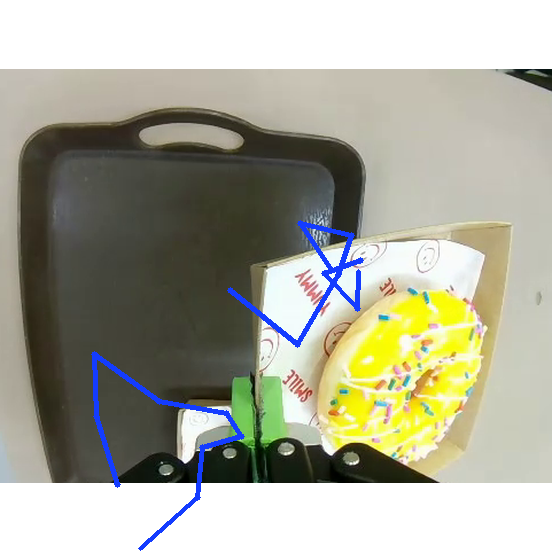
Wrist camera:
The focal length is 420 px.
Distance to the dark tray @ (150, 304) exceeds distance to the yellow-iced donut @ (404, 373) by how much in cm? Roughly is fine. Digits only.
19
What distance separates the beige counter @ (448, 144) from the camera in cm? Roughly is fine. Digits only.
36
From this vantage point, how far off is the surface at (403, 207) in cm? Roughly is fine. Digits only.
37
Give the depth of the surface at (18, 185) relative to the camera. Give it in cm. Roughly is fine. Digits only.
29
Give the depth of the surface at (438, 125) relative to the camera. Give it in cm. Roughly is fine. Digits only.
36
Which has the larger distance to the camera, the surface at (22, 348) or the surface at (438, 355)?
surface at (22, 348)
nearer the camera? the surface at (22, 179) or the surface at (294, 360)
surface at (294, 360)
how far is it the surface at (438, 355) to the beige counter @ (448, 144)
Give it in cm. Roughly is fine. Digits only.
27
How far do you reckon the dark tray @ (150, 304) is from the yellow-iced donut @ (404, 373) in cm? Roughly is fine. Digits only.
25
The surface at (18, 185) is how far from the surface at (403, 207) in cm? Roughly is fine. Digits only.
34
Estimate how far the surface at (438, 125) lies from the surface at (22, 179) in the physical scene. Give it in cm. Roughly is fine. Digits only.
38
